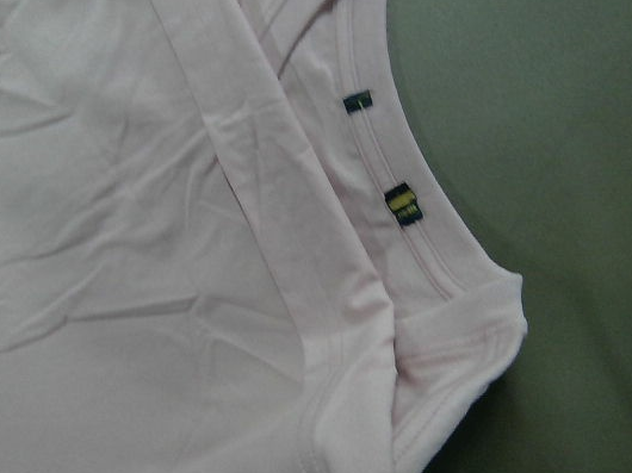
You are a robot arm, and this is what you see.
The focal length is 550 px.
Looking at this photo, what's the depth of pixel <518, 207>, in cm? Just the number.
Answer:
23.9
Between pixel <103, 181> and pixel <518, 207>, how far is it, in cm? Just the number.
Answer:
19.9
For pixel <592, 278> and pixel <103, 181>, whose distance to the camera is larger?
Answer:
pixel <103, 181>
Estimate the depth separation of pixel <78, 114> relative to pixel <540, 331>. In cm, please. Just the number.
Answer:
4.4
